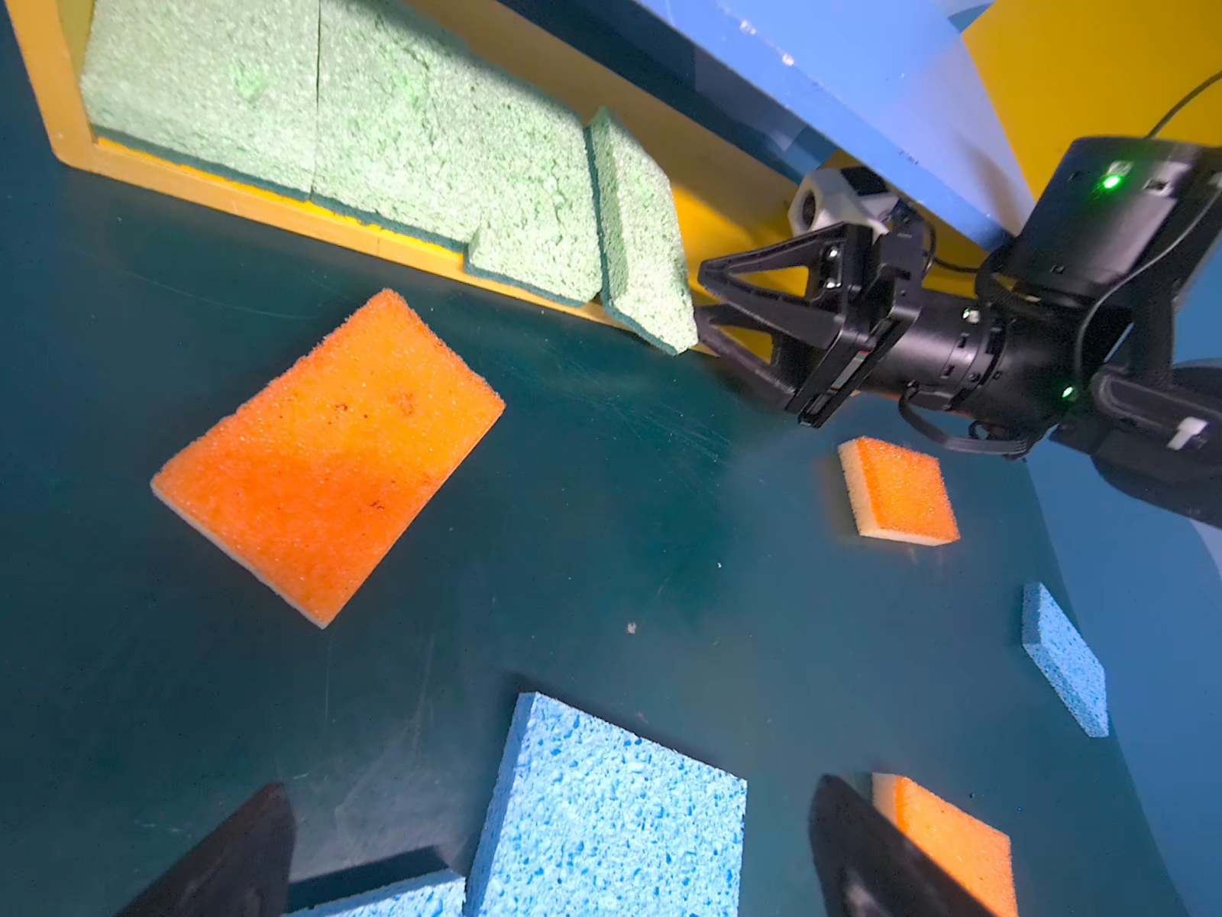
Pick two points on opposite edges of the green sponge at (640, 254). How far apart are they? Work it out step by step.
True span ≈ 12.5 cm
Edges: (621, 124), (653, 343)
Apparent span = √((653 − 621)² + (343 − 124)²) = 221 px
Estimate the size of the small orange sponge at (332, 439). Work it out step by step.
True span ≈ 11.0 cm
Edges: (235, 558), (426, 326)
Apparent span = √((426 − 235)² + (558 − 326)²) = 301 px
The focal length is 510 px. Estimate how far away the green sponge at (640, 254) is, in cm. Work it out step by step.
Depth = focal length × true span / apparent span = 510 × 12.5 / 221 = 28.8 cm
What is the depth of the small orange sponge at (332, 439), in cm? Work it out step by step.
Depth = focal length × true span / apparent span = 510 × 11.0 / 301 = 18.6 cm
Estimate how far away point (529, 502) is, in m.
0.242
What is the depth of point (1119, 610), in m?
0.540
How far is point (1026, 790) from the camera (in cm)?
40.0
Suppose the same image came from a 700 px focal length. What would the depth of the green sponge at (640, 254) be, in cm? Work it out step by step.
Depth = focal length × true span / apparent span = 700 × 12.5 / 221 = 39.6 cm
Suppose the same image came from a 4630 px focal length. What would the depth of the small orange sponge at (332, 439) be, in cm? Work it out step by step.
Depth = focal length × true span / apparent span = 4630 × 11.0 / 301 = 169.2 cm
